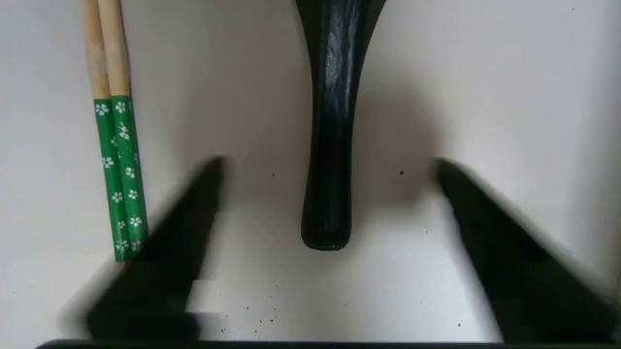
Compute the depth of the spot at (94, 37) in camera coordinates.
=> ~12.5cm
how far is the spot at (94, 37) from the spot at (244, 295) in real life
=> ~13.9cm
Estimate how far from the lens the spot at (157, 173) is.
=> ~14.4cm
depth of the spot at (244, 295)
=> ~17.1cm
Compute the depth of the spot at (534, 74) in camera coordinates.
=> ~13.7cm
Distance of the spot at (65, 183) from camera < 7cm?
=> no
